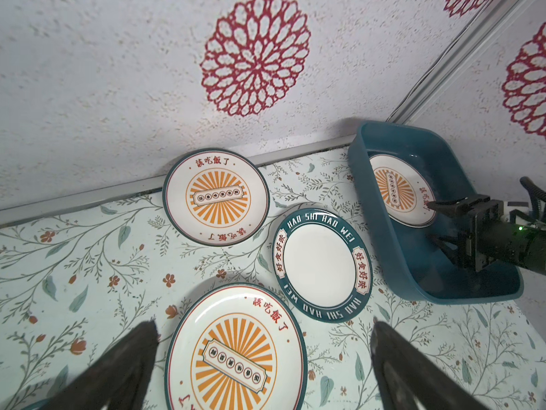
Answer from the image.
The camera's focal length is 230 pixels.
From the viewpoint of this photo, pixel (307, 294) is 37 cm away.
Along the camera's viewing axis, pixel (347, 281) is 40 cm out.
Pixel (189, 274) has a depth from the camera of 33 cm.
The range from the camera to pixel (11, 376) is 24 cm.
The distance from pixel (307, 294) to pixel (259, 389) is 14 cm.
